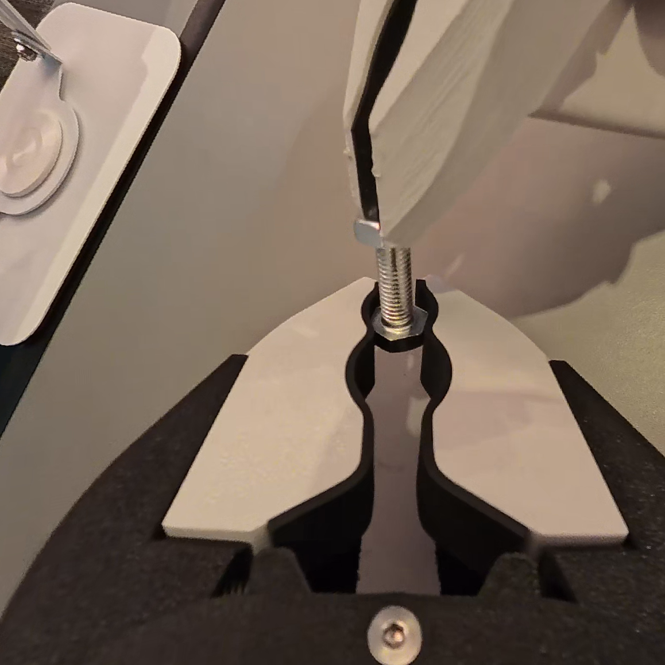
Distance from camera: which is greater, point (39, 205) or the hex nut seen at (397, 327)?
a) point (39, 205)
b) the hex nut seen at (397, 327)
a
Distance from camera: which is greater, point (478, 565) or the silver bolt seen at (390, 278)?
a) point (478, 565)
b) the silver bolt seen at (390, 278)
b
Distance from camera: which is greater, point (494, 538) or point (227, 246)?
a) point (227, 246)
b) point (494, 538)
a
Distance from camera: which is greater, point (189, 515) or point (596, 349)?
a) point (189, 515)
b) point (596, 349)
b
